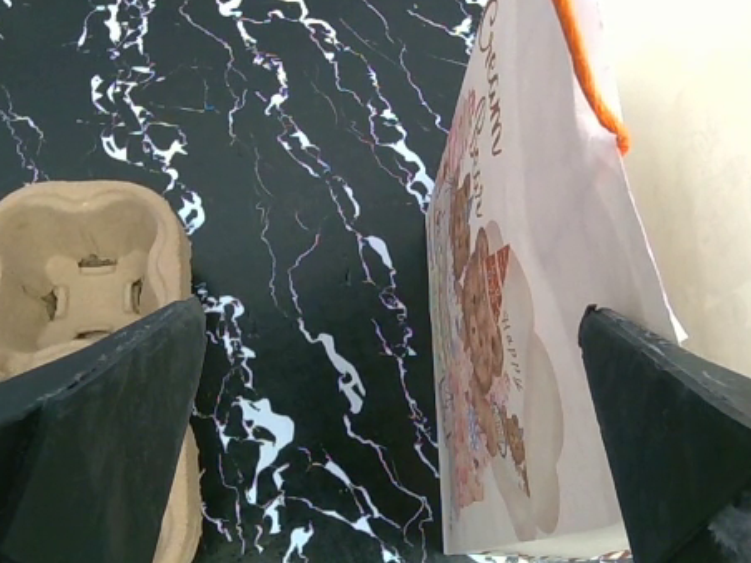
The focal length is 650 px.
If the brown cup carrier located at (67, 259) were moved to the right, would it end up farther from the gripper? no
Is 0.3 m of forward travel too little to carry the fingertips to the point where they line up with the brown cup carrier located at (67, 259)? no
